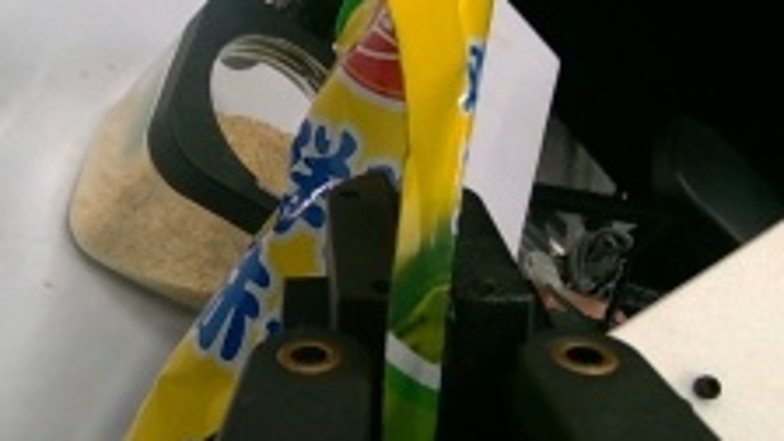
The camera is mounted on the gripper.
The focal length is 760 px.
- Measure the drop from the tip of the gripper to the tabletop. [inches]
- 6.7 inches
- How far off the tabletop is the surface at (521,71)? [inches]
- 0.0 inches
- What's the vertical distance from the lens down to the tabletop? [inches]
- 9.6 inches
